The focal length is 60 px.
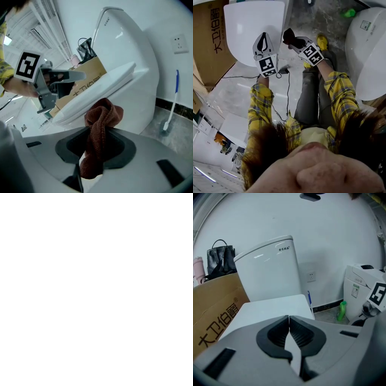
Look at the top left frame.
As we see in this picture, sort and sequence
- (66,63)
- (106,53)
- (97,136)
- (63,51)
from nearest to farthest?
(97,136), (106,53), (63,51), (66,63)

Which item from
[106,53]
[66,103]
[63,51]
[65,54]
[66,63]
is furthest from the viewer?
[66,63]

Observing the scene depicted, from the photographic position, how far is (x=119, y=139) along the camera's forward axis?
5.9cm

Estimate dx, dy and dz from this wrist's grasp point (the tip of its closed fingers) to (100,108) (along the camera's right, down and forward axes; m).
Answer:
(0.013, -0.033, 0.003)

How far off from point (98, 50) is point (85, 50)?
0.287m

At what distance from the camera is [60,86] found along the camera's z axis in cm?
17.1

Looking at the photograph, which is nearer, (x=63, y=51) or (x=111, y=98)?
(x=111, y=98)

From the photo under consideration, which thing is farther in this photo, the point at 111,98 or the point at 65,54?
the point at 65,54

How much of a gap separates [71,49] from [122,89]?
3.254 metres

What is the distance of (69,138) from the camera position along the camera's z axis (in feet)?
0.187

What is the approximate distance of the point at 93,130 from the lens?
88mm

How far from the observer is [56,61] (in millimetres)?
2949

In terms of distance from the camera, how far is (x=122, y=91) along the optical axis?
148mm

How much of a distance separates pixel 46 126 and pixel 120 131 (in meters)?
4.350

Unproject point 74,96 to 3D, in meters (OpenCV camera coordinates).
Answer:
(-0.225, 0.001, 0.570)

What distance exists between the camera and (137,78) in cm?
15.6

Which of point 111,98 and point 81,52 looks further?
point 81,52

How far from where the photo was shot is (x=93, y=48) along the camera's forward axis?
0.395 metres

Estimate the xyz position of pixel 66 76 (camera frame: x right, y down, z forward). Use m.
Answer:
(-0.077, -0.052, 0.132)

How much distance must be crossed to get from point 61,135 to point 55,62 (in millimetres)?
4452

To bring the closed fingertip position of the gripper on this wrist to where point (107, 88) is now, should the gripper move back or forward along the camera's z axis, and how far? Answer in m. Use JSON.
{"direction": "forward", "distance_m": 0.039}

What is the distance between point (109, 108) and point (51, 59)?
4055 millimetres

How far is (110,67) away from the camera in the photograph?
385 mm

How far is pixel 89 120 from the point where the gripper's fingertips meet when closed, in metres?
0.013

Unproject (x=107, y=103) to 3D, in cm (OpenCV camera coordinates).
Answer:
(2.3, 1.5, 11.5)

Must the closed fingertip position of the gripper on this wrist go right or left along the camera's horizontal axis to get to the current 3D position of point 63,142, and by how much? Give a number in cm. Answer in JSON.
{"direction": "left", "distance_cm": 2.9}

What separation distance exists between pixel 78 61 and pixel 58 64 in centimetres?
395.9
